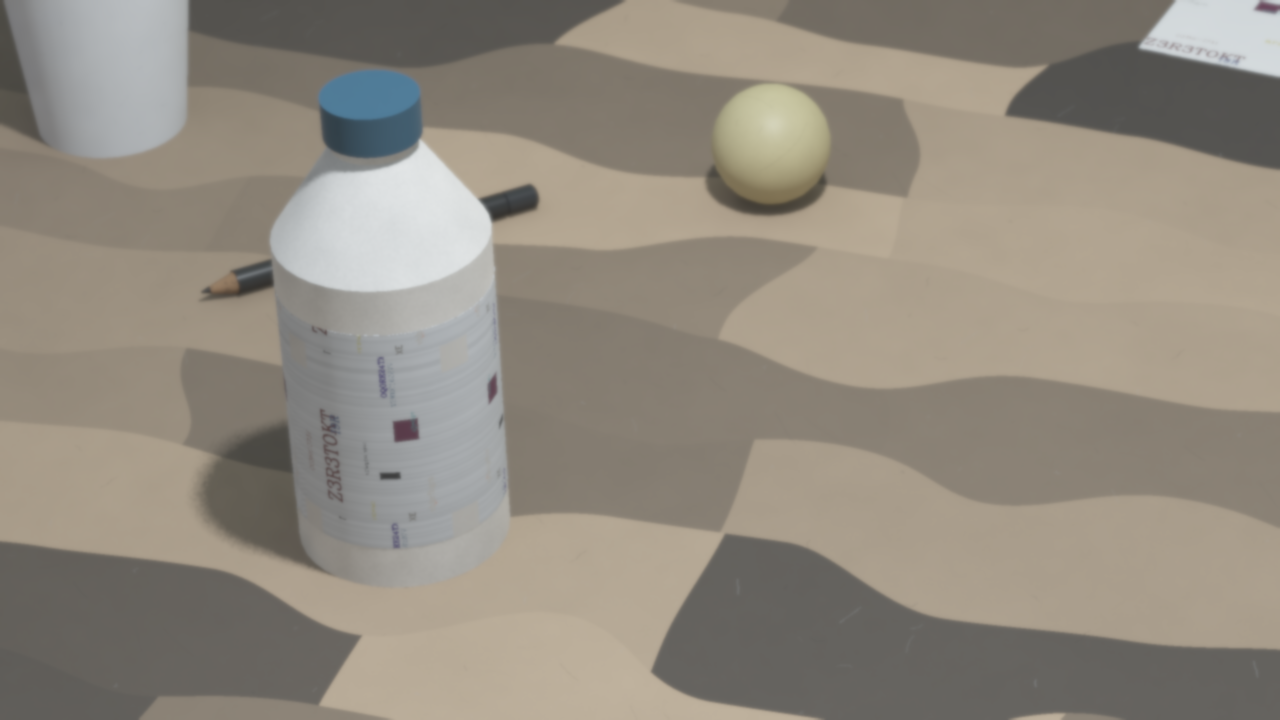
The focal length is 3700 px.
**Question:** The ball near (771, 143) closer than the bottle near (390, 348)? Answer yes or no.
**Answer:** No

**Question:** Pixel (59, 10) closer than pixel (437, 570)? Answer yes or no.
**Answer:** No

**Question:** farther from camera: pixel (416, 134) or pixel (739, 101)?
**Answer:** Pixel (739, 101)

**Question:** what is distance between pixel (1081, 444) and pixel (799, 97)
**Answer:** Around 18.8 cm

